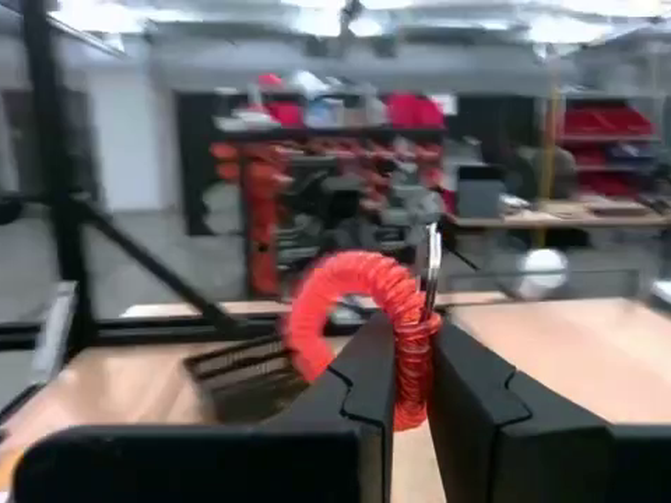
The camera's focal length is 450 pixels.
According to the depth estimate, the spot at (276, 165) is 8 ft from the camera.
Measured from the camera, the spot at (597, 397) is 1 ft away.
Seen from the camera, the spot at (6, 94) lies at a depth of 13 ft.
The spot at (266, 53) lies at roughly 13 ft from the camera.
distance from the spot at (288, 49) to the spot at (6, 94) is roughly 8 ft
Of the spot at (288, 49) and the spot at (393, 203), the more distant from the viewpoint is the spot at (288, 49).
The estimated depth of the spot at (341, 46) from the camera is 13 ft.
